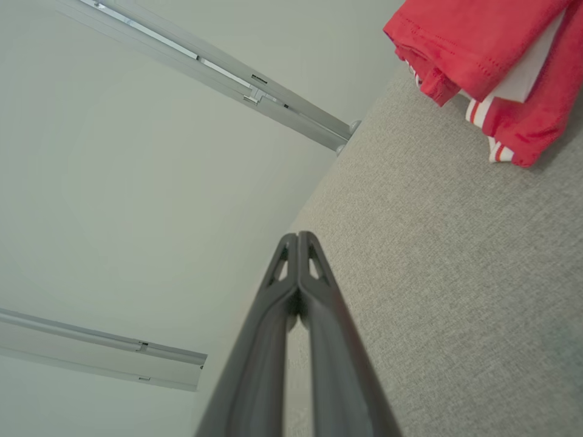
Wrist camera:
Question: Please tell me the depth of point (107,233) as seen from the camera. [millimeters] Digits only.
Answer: 769

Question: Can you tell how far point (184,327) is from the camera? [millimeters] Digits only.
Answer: 1012

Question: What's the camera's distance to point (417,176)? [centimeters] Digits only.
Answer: 24.4

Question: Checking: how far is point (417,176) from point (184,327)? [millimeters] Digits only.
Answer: 988

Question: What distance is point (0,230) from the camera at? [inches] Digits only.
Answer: 27.9

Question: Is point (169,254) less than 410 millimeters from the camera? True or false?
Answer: false

